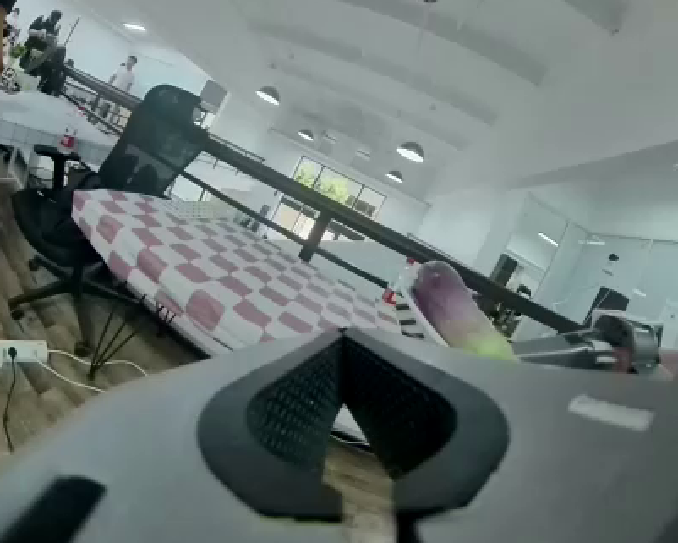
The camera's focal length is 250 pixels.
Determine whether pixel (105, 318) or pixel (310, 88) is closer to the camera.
pixel (105, 318)

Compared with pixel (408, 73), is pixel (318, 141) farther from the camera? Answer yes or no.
yes

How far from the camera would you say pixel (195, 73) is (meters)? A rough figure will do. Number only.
4.5

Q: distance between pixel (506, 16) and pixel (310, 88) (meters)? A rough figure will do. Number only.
4.2

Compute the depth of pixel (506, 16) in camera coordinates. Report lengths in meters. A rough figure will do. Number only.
1.8

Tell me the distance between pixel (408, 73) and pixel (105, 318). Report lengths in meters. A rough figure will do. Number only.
5.1

